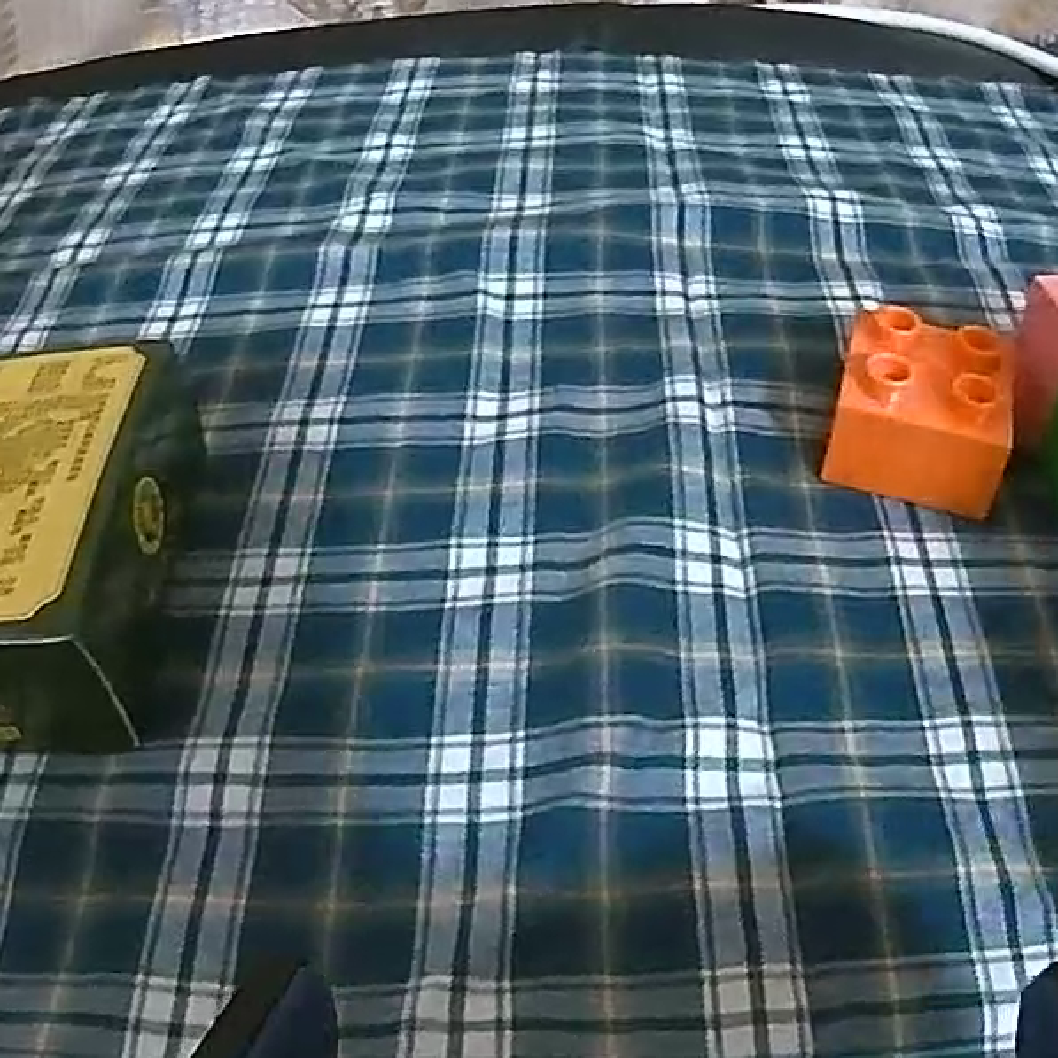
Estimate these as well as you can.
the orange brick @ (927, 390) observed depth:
19cm.
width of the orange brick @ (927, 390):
3cm.
